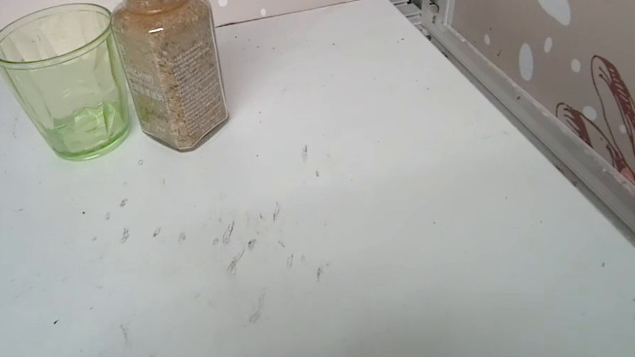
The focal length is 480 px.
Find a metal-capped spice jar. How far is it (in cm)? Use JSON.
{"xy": [162, 18], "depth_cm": 27.1}
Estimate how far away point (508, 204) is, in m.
0.263
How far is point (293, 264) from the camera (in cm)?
24.6
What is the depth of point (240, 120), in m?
0.341
